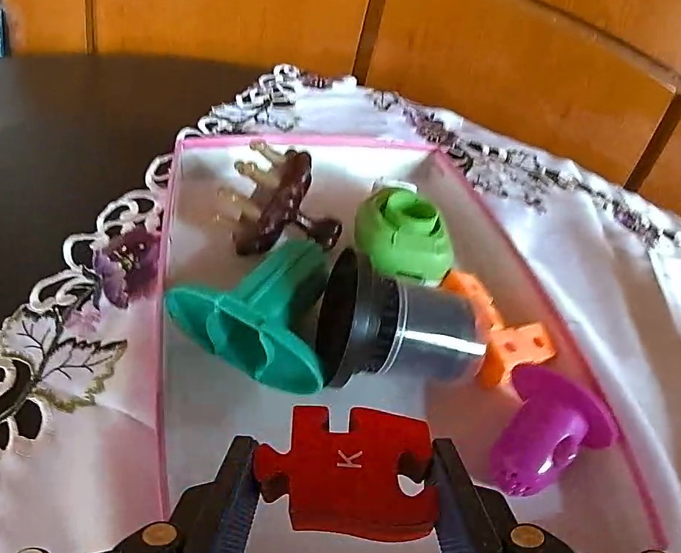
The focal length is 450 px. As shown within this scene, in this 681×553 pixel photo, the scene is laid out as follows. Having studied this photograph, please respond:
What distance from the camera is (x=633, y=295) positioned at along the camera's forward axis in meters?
0.31

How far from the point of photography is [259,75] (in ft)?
1.57

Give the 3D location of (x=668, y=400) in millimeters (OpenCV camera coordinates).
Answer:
(223, 77, 238)

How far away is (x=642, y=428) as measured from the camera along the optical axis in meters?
0.21

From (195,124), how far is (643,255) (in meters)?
0.43

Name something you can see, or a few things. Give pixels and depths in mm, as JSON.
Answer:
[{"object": "pink-rimmed box", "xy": [520, 264], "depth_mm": 244}]

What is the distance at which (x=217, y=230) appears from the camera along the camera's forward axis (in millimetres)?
256

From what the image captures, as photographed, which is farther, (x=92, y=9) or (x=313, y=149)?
(x=92, y=9)

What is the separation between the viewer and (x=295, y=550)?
5.60 inches

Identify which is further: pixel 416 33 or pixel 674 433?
pixel 416 33

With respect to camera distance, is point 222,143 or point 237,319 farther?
point 222,143

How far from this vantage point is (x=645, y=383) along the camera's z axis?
9.60 inches

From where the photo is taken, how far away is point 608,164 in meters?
0.51

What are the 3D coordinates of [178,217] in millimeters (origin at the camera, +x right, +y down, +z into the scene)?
(-97, -37, 257)

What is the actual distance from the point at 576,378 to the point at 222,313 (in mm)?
169

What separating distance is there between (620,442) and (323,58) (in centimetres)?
50.5

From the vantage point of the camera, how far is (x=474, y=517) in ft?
0.26

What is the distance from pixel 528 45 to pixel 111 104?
0.45m
